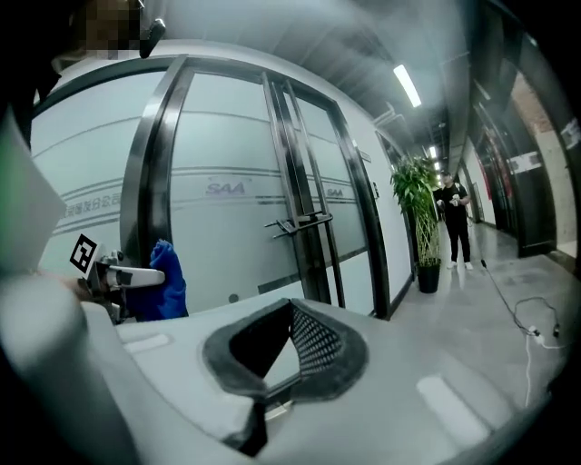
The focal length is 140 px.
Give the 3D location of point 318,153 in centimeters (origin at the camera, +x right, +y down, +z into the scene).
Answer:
(22.7, -65.0, 105.5)

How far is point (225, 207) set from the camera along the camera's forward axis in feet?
2.079

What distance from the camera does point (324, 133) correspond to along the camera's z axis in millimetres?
1178

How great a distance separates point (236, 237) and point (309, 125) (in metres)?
1.175

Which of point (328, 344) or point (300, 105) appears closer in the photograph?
point (328, 344)

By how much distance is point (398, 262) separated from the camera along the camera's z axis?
4.869ft

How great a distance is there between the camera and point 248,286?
2.064ft

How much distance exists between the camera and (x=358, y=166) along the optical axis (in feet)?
4.128

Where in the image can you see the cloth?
(175, 281)

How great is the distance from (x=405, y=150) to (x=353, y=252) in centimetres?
363.9

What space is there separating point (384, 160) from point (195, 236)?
2573mm

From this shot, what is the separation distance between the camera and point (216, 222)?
1.976ft

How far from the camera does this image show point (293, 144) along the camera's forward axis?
2.965 feet

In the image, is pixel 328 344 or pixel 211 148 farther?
pixel 211 148

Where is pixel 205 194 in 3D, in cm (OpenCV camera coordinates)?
(-41.4, -17.6, 59.0)

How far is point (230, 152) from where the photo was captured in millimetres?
678

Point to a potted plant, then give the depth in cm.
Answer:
(418, 209), 138.7 cm

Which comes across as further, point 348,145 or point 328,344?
point 348,145

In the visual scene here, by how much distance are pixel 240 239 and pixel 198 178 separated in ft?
1.219
